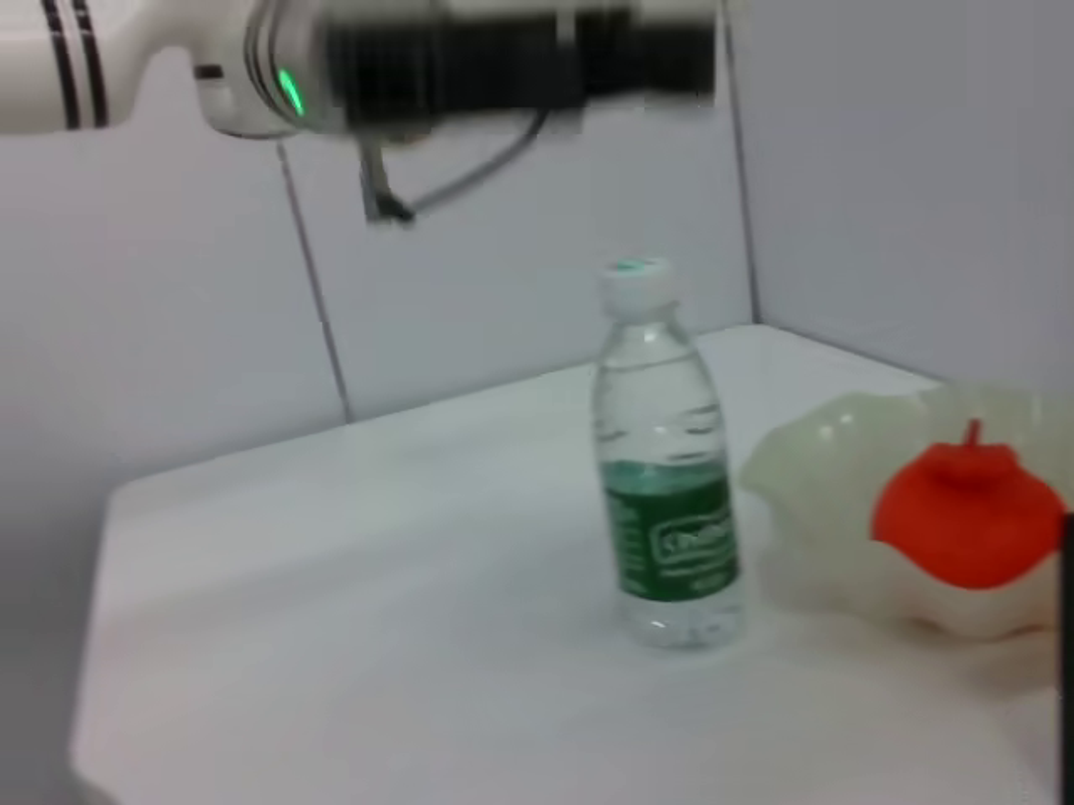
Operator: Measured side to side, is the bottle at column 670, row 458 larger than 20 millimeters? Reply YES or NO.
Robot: YES
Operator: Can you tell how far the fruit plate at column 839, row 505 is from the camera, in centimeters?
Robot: The camera is 54.8 centimeters from the fruit plate at column 839, row 505.
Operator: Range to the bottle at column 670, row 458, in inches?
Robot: Somewhere near 17.3 inches.
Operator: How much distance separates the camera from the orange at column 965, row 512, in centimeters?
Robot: Maybe 44.9 centimeters.
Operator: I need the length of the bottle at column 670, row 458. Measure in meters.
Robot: 0.178 meters.
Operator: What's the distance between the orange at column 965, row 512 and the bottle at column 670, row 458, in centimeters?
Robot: Just about 13.3 centimeters.
